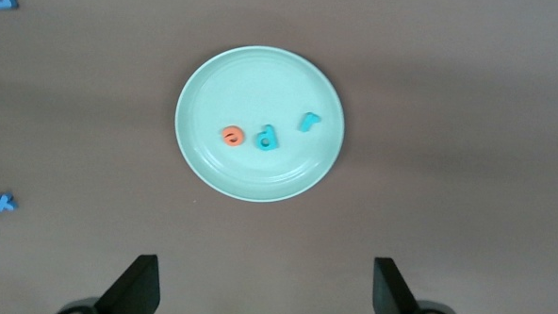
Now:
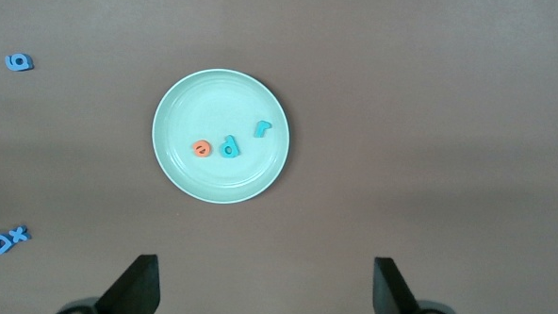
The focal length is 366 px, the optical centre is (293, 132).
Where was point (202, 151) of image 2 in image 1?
[233, 139]
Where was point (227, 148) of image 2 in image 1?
[264, 139]
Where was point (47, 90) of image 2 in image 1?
[38, 40]
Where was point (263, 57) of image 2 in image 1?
[324, 36]
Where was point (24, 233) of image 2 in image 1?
[9, 202]
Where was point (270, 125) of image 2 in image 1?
[319, 119]
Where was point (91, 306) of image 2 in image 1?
on the gripper
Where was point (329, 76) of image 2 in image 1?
[401, 70]
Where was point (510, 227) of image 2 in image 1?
[555, 254]
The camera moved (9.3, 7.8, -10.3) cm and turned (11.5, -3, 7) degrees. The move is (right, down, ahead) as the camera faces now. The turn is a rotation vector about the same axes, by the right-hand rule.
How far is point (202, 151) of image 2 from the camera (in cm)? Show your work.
Same point in image 1: (233, 139)
Lens distortion: small
Corrected for the turn = (233, 139) rotated by (-11.5, 3, -7) degrees = (257, 220)
Shift in y = 220 - 151 = 69 px
Pixels from centre = 220 - 132 = 88 px
Depth = (focal length * move down - pixels from centre * move ahead) / shift = (366 * 7.8 - 88 * (-10.3)) / 69 = (2854.8 - (-906.4)) / 69 = 3761.2 / 69 = 54.5 cm
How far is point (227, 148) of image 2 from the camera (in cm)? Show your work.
Same point in image 1: (264, 139)
Lens distortion: small
Corrected for the turn = (264, 139) rotated by (-11.5, 3, -7) degrees = (288, 216)
Shift in y = 216 - 148 = 68 px
Pixels from centre = 216 - 132 = 84 px
Depth = (focal length * move down - pixels from centre * move ahead) / shift = (366 * 7.8 - 84 * (-10.3)) / 68 = (2854.8 - (-865.2)) / 68 = 3720 / 68 = 54.7 cm
